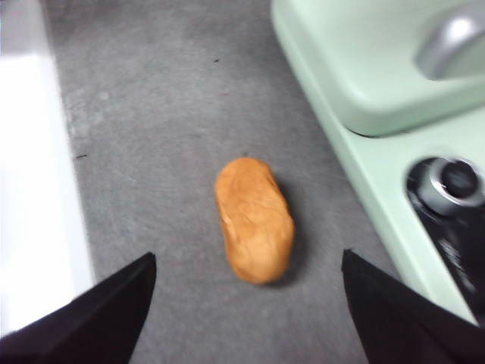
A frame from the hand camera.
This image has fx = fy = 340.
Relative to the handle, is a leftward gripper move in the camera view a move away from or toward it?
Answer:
Away from
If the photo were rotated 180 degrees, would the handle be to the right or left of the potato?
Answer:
Left
